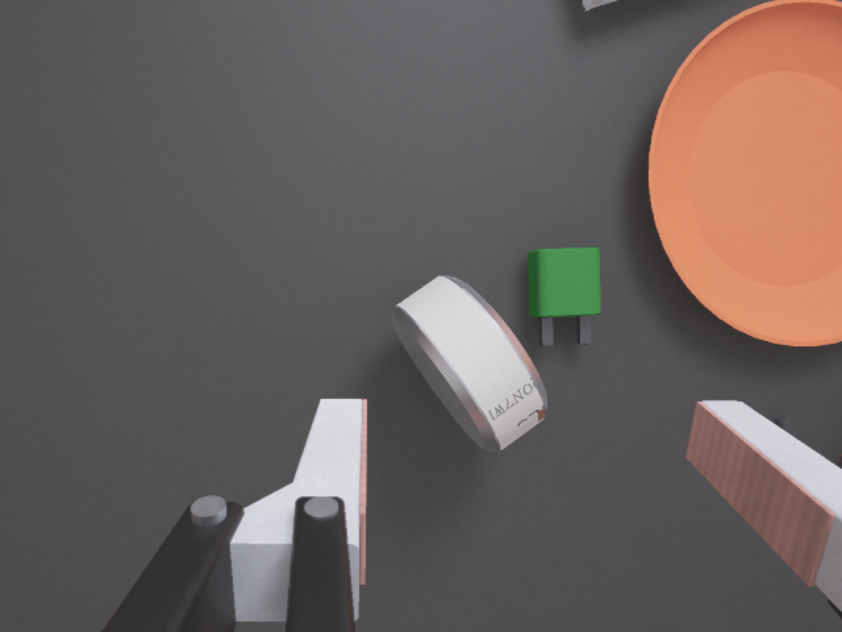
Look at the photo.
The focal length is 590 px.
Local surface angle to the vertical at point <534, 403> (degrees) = 56°
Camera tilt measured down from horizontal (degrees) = 78°
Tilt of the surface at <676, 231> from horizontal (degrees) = 23°
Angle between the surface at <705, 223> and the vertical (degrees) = 90°
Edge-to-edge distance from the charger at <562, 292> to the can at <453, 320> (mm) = 28 mm
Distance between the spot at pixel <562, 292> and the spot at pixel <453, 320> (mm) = 94 mm
